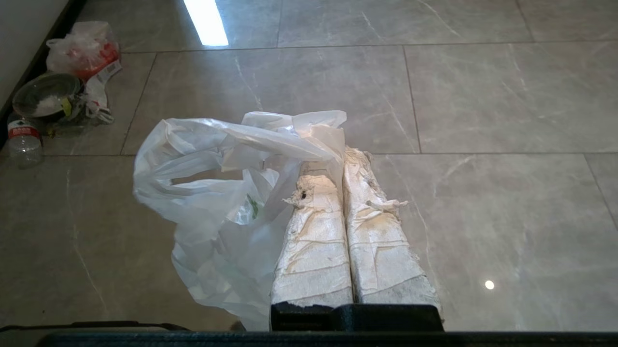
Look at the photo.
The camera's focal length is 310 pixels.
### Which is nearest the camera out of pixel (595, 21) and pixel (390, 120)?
pixel (390, 120)

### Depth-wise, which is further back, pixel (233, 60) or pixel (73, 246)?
pixel (233, 60)

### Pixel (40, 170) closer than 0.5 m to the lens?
no

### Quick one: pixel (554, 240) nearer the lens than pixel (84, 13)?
yes

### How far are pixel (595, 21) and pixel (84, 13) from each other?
1.801 m

